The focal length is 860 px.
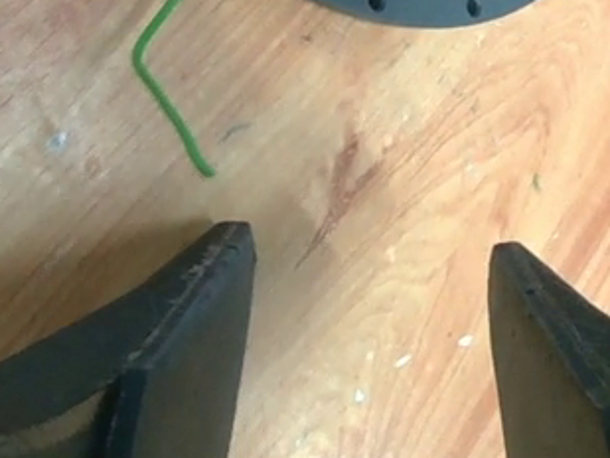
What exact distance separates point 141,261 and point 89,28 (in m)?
0.04

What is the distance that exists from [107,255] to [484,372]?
0.352 ft

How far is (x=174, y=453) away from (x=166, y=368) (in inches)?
0.46

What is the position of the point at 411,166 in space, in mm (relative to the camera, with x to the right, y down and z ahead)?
(23, -14, 183)

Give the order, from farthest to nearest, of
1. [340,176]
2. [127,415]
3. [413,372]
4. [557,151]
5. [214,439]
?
[557,151] > [413,372] > [340,176] > [214,439] > [127,415]

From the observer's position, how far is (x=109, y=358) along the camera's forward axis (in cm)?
9.1

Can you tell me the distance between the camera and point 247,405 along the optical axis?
0.16 m

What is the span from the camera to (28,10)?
4.95 inches

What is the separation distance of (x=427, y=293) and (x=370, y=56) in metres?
0.06

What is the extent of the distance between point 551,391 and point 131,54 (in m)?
0.08

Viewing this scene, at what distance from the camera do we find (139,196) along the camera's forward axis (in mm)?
143

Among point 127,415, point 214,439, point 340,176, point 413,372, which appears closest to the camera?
point 127,415

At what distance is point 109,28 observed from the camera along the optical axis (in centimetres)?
13.4

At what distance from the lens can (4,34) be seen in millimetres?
124

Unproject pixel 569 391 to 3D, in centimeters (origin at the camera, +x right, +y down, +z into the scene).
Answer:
(2.7, 1.6, 8.6)

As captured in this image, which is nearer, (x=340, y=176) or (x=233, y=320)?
(x=233, y=320)

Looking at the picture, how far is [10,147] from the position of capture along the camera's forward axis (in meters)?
0.13

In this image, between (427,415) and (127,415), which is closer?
(127,415)

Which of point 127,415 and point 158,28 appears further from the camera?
point 158,28

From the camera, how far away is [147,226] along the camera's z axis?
0.14 meters

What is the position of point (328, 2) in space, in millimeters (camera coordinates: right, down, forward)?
(5, -42, 157)

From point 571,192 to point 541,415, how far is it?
137 millimetres

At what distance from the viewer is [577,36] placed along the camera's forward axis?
21.7cm
